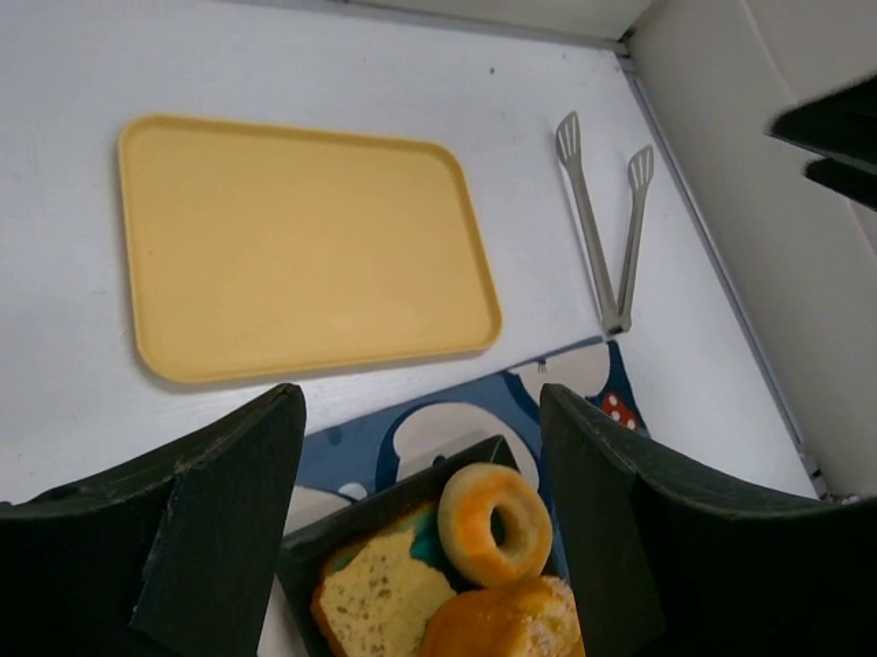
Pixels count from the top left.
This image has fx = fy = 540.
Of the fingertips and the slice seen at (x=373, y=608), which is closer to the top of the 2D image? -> The fingertips.
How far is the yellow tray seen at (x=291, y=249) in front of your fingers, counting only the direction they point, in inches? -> 9.9 inches.
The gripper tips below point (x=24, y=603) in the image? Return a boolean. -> False.
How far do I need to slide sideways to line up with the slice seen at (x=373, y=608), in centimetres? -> Left: 3.9 centimetres.
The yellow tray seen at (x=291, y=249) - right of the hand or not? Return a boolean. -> False
